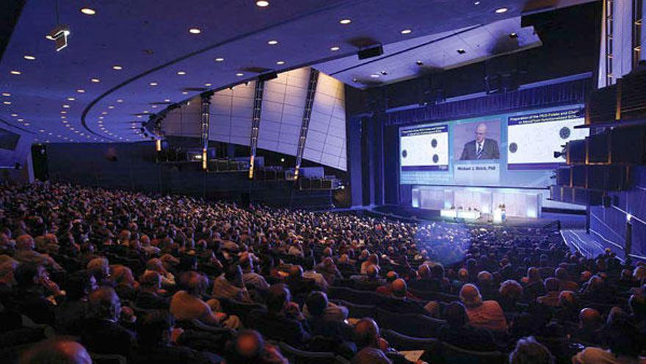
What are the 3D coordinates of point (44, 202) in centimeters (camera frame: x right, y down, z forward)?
(-971, 72, 1396)

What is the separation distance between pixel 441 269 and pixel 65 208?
1237 centimetres

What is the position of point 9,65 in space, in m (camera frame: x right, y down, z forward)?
(-6.08, -2.25, 7.78)

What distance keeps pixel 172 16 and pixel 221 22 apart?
0.69m

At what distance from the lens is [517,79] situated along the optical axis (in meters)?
17.5

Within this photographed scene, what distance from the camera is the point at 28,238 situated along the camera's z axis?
6172 mm

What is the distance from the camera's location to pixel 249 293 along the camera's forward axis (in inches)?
196

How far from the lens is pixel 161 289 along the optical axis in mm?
4930

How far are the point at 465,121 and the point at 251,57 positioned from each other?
18.3 metres

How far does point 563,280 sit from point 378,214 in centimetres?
2080

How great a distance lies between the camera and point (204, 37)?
673 cm

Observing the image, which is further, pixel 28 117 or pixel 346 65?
pixel 346 65

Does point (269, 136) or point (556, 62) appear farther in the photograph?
point (269, 136)

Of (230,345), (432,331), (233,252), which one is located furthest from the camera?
(233,252)

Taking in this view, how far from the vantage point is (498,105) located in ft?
69.9

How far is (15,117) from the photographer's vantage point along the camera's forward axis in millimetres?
15703

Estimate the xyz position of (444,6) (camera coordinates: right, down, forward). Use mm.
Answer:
(1801, -2600, 5934)

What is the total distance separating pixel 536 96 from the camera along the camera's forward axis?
63.5ft

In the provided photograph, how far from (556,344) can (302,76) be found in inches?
980

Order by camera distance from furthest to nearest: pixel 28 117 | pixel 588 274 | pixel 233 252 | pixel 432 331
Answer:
pixel 28 117 > pixel 233 252 > pixel 588 274 > pixel 432 331

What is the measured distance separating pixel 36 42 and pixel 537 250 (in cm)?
1167

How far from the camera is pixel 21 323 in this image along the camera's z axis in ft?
10.1

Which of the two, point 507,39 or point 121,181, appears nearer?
point 507,39
